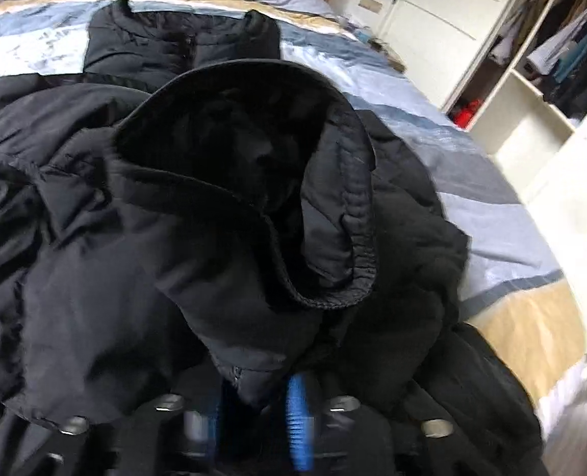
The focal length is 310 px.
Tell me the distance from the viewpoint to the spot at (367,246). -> Approximately 10 centimetres.
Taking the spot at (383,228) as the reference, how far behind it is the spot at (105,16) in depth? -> Approximately 11 centimetres.
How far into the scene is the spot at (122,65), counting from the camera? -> Approximately 30 centimetres.
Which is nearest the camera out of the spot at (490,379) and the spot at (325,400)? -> The spot at (325,400).
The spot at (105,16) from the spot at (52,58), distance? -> Approximately 15 centimetres.
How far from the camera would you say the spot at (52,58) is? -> Approximately 35 centimetres.
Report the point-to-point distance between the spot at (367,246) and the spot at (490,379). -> Approximately 20 centimetres.
